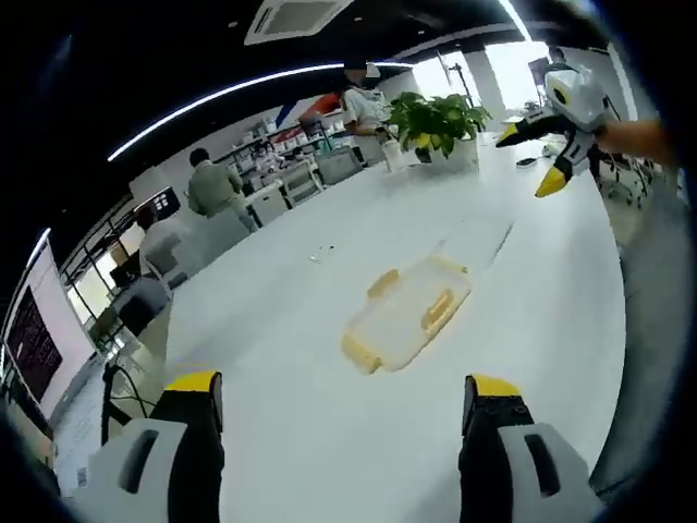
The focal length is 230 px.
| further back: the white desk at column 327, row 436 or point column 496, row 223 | point column 496, row 223 |
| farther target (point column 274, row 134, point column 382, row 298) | point column 274, row 134 |
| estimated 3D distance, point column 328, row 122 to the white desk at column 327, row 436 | 4.85 metres |
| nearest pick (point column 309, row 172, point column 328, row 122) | point column 309, row 172 |
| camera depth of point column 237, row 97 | 3.65 metres |
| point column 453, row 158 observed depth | 0.69 metres |
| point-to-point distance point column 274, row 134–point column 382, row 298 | 6.21 metres |
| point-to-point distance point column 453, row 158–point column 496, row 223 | 0.45 metres |
